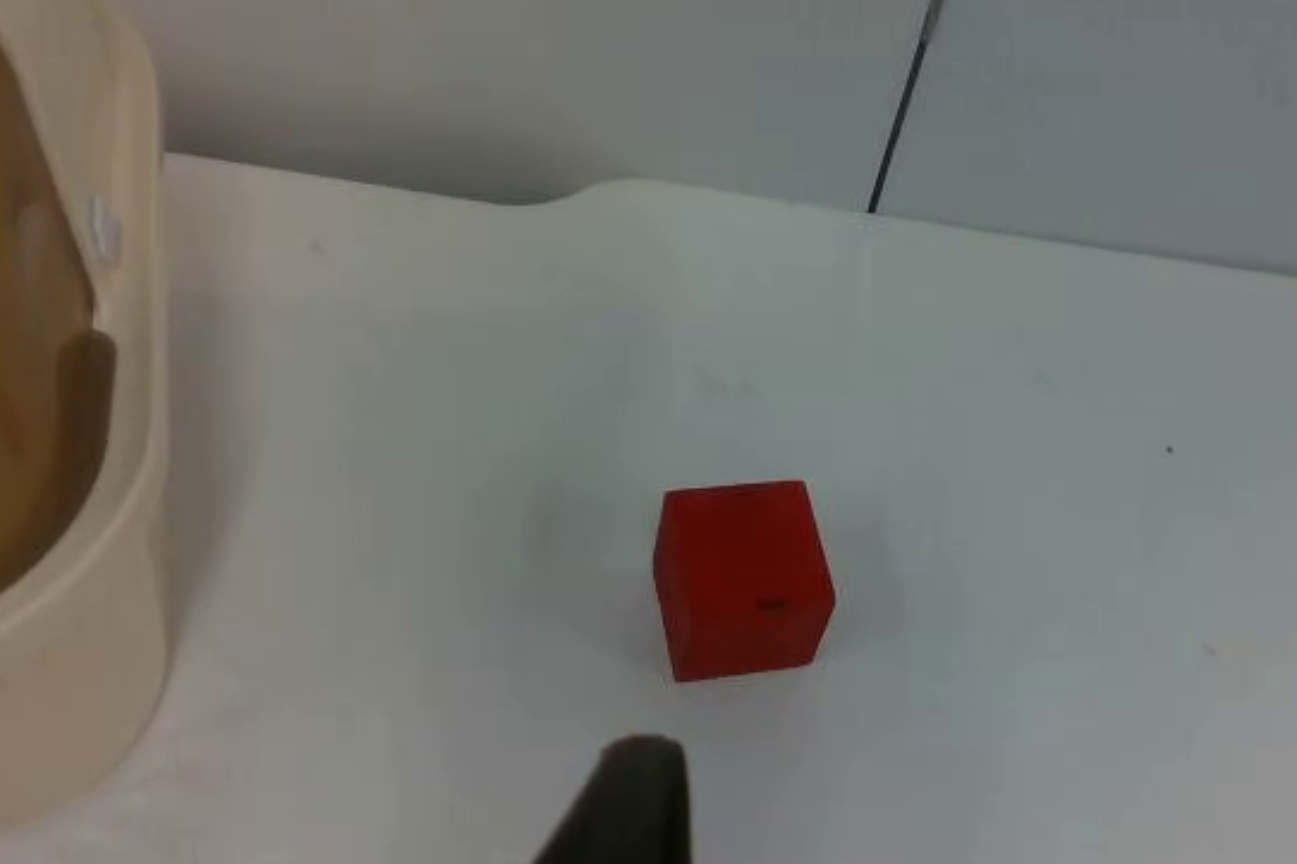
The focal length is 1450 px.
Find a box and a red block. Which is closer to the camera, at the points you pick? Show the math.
Box: at (75, 546), depth ≈ 35.3 cm
Red block: at (745, 582), depth ≈ 47.6 cm
Comparison: 35.3 < 47.6
Closer to the camera: box
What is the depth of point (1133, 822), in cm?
50.1
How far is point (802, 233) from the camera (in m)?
0.650
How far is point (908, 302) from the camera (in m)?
0.635
